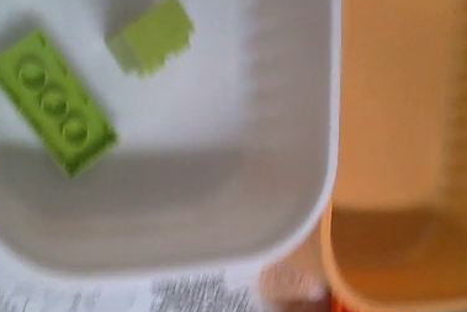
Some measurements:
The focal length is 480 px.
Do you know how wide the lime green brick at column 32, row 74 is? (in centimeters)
Approx. 3.0 cm
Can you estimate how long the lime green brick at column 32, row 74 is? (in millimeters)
Approx. 64 mm
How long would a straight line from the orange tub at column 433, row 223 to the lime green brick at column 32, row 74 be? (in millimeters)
Approx. 282 mm
